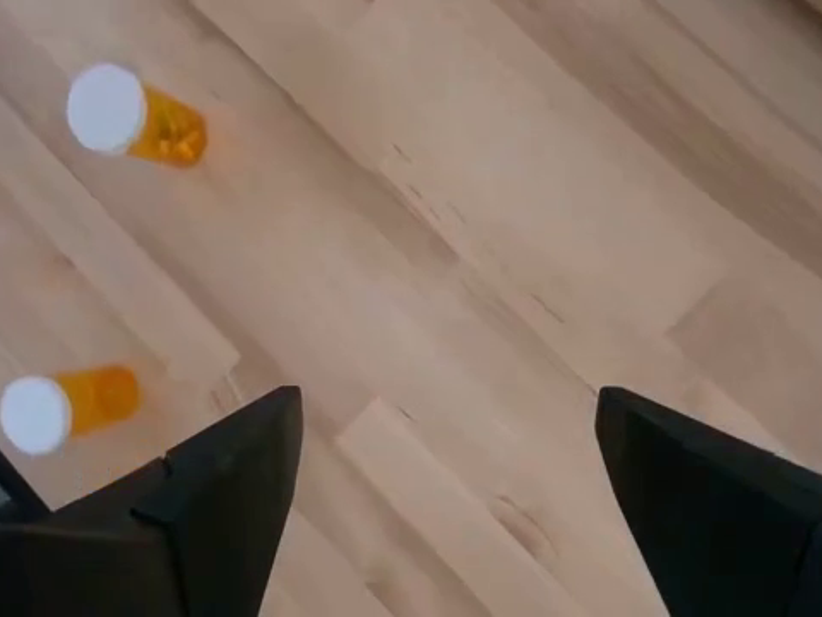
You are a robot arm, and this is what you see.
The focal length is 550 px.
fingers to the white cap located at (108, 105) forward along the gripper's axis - 8.3 inches
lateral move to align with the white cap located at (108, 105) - left by 6.5 inches
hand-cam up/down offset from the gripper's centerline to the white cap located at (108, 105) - up by 2.2 inches
